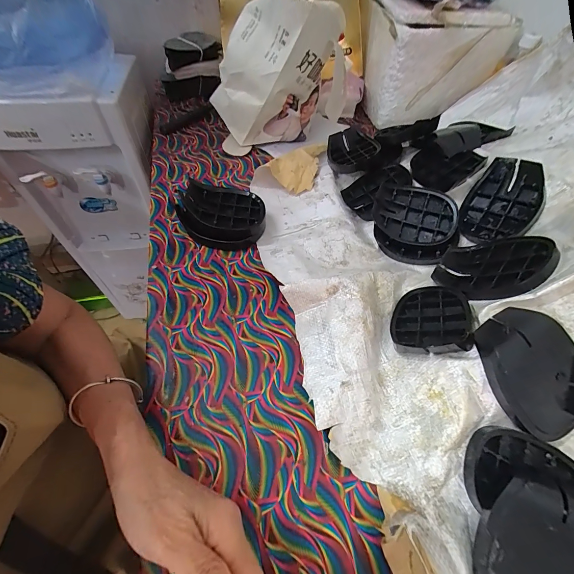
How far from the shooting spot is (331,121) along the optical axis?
75.2cm

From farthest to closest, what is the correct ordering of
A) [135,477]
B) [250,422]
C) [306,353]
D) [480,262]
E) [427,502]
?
[480,262]
[306,353]
[250,422]
[427,502]
[135,477]

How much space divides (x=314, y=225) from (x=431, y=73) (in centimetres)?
46.8

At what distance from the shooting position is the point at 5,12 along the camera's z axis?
440 mm

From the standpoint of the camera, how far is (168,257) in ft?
1.45

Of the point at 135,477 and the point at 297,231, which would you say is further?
the point at 297,231

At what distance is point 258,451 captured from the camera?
304mm

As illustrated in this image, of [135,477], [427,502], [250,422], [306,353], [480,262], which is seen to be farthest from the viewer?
[480,262]

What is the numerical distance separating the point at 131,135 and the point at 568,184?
2.445ft

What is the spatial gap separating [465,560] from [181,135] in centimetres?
79.5

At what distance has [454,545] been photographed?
25.1cm

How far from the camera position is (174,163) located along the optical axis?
0.59m

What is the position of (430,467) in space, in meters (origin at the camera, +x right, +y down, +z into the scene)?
(0.135, 0.169, 0.278)

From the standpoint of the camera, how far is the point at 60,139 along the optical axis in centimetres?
57.9

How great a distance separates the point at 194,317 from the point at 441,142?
499 millimetres

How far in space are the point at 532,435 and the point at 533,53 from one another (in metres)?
0.72

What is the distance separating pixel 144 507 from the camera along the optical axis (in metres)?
0.19

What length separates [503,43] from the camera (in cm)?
61.4

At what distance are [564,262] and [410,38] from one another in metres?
0.54

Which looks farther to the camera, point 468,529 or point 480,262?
point 480,262

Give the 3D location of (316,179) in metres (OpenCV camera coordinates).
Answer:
(0.056, -0.200, 0.552)

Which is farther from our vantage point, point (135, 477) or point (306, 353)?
point (306, 353)

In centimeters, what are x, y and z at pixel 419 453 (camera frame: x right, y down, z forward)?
(12.9, 16.3, 28.9)
